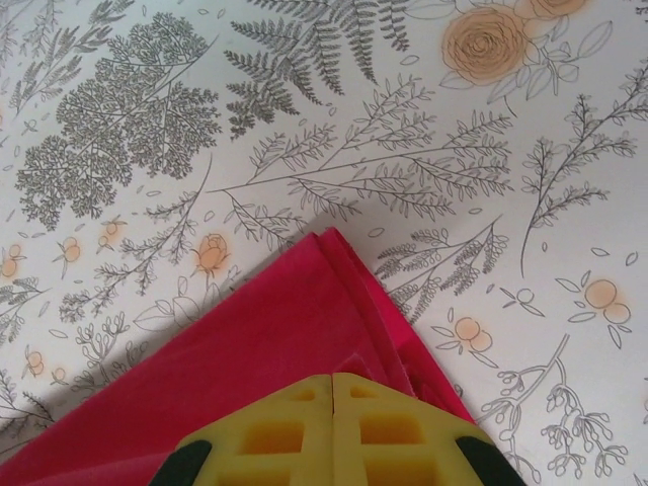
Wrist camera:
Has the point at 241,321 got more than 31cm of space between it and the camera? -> no
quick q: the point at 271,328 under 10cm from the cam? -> no
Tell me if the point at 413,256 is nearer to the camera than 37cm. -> yes
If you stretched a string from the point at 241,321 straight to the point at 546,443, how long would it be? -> about 15.0cm
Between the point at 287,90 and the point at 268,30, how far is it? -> about 3.9cm
